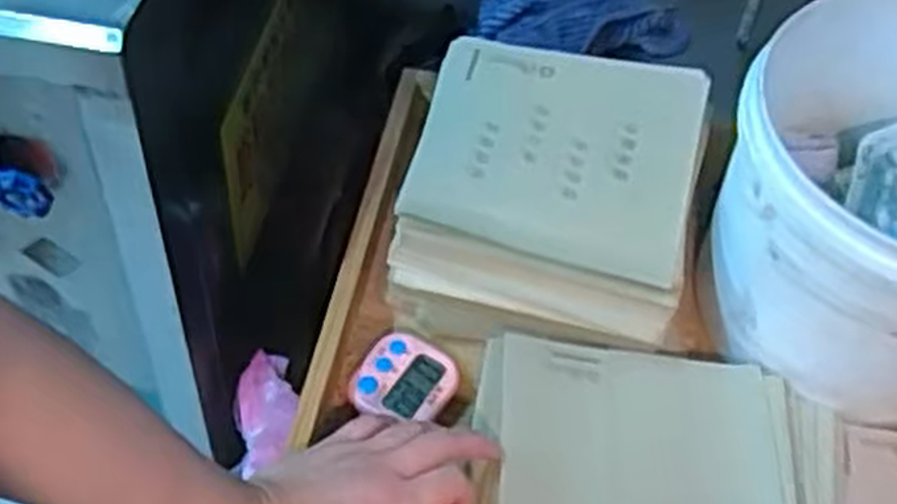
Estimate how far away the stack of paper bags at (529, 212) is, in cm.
70.3
